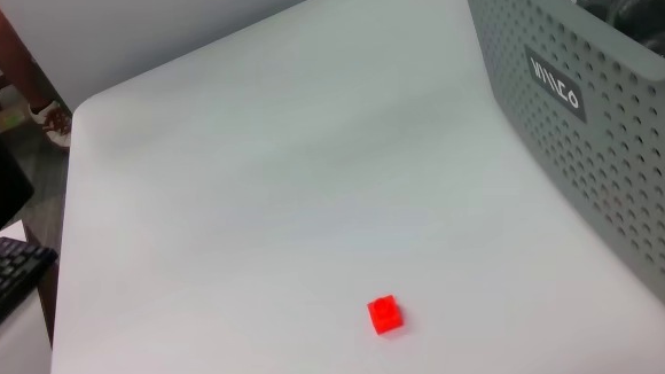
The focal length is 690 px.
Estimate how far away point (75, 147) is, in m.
0.681
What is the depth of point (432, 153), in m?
0.493
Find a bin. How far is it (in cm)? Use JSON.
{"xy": [588, 69], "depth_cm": 29.9}
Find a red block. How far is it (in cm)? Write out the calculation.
Pixel: (385, 313)
Endpoints: (379, 298), (392, 331)
Span in pixels = √((392 − 379)² + (331 − 298)²) = 35 px
True span ≈ 1.9 cm
Depth = focal length × true span / span in pixels = 690 × 1.9 / 35 = 37.5 cm
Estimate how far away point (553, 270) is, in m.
0.385
